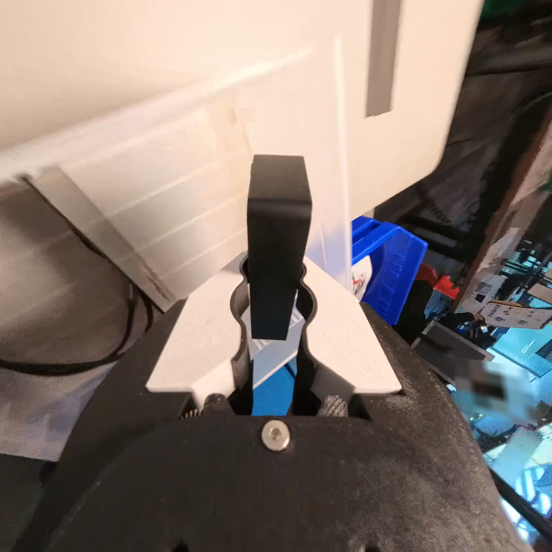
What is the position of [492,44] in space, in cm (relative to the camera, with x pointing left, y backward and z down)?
(-127.8, -136.4, -136.2)

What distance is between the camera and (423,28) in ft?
0.82

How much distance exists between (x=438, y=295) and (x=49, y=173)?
512.1cm

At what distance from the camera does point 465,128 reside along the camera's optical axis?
6.564ft

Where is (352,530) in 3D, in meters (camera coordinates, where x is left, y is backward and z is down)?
(-0.013, -0.039, 0.043)

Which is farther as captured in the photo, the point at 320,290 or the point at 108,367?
the point at 108,367

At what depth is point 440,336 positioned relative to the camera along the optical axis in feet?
4.28

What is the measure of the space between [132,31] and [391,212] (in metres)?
2.05

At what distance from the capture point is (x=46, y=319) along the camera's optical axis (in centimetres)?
18.4

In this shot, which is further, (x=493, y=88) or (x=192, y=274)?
(x=493, y=88)

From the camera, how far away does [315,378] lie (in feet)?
0.23

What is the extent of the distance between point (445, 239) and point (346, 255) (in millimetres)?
2896

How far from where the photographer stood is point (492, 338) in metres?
3.89

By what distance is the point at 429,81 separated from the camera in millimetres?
291

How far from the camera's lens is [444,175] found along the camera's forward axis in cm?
221.0

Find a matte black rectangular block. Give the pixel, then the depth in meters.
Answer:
(277, 239), 0.093 meters

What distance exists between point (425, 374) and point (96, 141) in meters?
0.21

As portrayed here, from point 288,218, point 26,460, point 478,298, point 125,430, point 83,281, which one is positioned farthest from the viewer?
point 478,298
